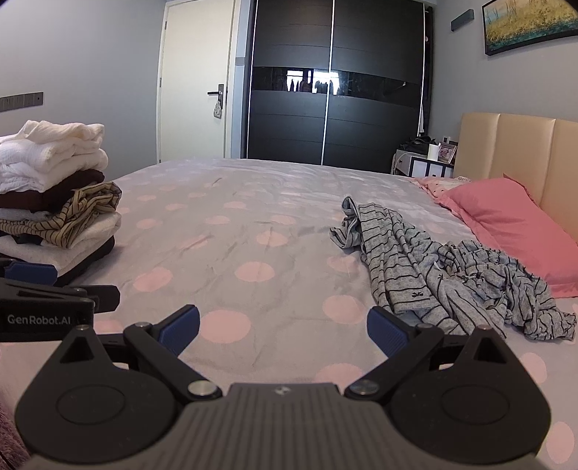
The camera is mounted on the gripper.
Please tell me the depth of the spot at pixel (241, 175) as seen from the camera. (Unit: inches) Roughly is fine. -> 49
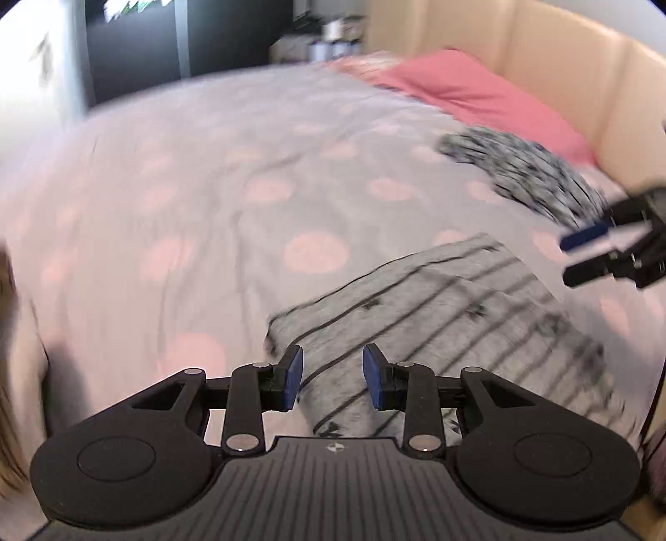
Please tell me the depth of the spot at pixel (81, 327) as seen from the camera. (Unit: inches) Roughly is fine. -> 9
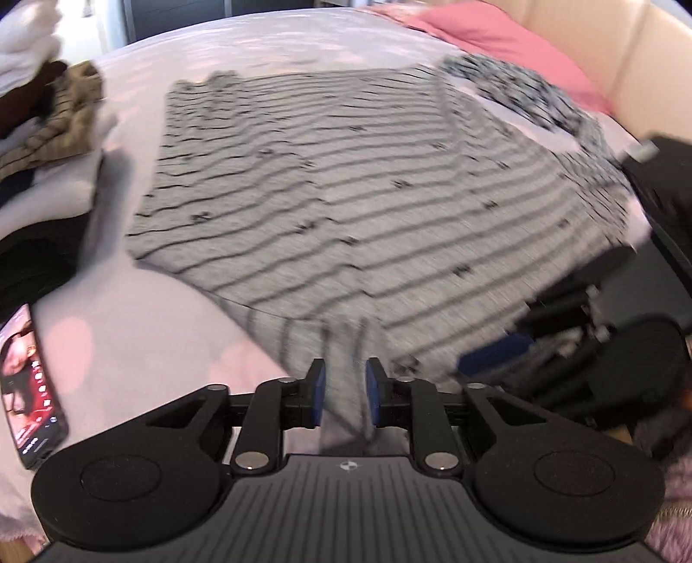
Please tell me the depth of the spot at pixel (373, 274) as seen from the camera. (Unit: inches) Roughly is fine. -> 10
